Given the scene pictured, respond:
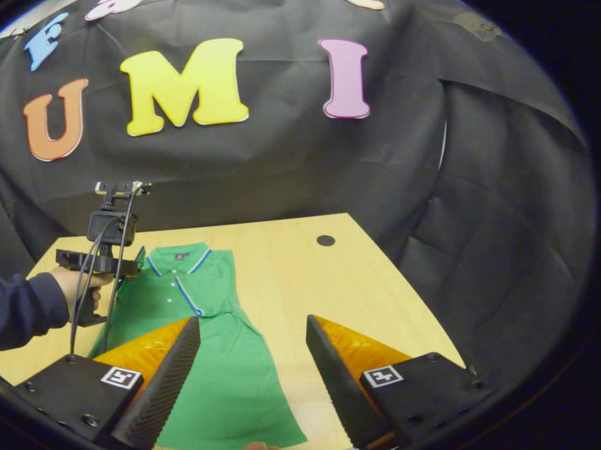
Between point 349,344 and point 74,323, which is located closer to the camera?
point 349,344

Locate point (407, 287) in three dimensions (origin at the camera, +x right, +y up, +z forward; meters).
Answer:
(0.270, -0.169, 0.504)

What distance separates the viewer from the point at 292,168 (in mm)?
674

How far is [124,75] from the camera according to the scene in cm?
36.5

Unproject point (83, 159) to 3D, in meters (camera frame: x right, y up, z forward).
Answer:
(-0.644, 0.234, 0.441)

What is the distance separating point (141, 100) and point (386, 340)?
34.51 inches

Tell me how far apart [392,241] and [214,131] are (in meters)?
0.838

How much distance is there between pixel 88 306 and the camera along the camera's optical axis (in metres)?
0.206

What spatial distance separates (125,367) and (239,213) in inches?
26.77

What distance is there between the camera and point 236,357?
1.064 ft

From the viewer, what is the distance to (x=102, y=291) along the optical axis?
15.13 inches

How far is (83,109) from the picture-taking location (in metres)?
0.362

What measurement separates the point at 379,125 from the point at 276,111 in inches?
13.28

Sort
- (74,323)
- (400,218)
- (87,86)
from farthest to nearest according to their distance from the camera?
1. (400,218)
2. (87,86)
3. (74,323)

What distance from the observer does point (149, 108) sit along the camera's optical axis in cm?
45.3

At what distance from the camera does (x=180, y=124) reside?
508 millimetres

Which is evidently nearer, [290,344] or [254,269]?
[290,344]

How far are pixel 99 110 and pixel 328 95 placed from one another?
681 mm

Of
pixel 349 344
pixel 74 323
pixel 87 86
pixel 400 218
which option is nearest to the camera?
pixel 349 344

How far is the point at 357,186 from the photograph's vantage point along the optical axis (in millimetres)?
767

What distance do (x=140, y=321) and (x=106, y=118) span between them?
635mm

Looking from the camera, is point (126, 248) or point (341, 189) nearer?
point (126, 248)

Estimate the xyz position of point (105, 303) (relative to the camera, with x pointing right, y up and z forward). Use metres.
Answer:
(-0.432, -0.214, 0.357)
